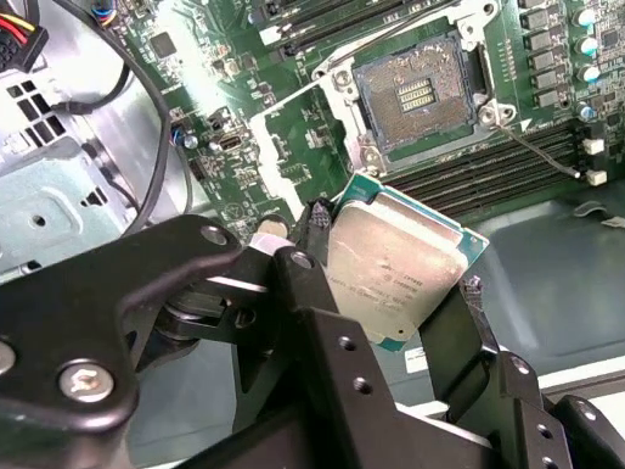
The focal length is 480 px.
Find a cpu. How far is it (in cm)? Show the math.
Pixel: (397, 274)
Edges: (333, 210), (442, 301)
Size in the image = sqrt((442 - 333)**2 + (301 - 210)**2) = 142 px
Real size ~ 4.6 cm
Depth = focal length * real size / size in the image = 480 * 4.6 / 142 = 15.5 cm
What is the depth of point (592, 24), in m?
0.25
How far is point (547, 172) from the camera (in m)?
0.29
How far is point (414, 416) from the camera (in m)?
0.09
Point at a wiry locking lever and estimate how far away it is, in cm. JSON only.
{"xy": [536, 146], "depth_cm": 28.6}
